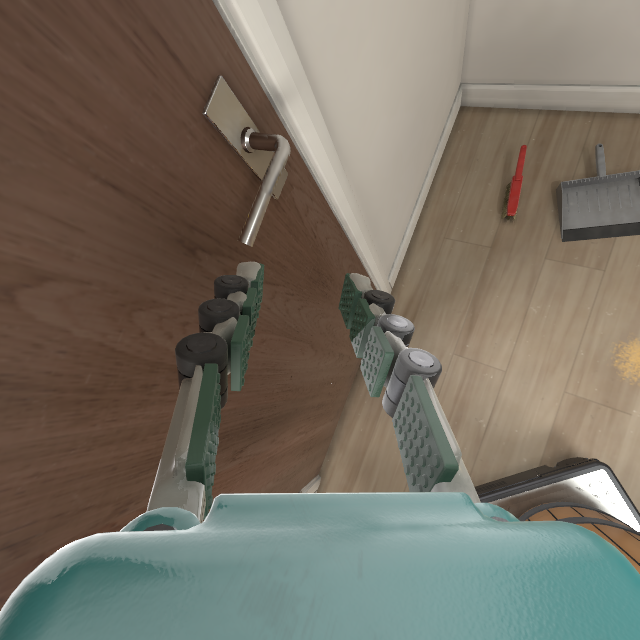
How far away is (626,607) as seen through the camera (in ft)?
0.121

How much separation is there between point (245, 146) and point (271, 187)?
70 millimetres

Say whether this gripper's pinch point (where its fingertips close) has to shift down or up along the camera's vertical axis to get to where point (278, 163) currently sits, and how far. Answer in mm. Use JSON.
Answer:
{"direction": "up", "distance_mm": 153}

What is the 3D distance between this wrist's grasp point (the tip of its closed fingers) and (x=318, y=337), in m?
0.591

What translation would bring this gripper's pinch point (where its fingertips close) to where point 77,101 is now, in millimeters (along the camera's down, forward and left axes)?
(-140, 53, 157)

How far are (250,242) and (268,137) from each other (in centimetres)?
11.5

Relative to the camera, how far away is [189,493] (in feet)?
0.197

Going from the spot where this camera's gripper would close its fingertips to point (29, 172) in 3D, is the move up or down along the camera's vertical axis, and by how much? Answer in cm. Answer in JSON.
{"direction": "up", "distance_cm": 8.7}

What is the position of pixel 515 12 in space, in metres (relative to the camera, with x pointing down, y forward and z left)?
(-0.993, 0.957, -0.631)

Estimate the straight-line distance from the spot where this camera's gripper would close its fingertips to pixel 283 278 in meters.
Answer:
0.366

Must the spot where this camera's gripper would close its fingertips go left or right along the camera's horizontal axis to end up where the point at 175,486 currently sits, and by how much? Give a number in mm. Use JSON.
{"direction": "left", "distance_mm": 22}

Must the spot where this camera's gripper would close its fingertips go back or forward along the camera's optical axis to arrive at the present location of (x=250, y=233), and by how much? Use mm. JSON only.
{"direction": "forward", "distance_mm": 159}

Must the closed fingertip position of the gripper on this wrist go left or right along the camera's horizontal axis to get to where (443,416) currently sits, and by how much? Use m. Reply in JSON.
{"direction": "right", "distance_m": 0.041}

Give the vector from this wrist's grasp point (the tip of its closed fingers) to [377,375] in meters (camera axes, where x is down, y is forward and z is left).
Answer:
(0.029, -0.041, -0.029)

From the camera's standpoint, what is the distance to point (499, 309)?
113.1 cm

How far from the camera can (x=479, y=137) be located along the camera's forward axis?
1.274 metres

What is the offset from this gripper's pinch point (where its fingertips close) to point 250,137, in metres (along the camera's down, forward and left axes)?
(-0.192, 0.176, 0.069)

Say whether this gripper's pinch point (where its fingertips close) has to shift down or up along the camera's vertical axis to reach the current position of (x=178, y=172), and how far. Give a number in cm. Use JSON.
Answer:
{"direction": "up", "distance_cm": 13.1}

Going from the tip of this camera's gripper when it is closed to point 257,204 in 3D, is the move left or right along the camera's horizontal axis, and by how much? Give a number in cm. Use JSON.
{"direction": "left", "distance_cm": 5.7}
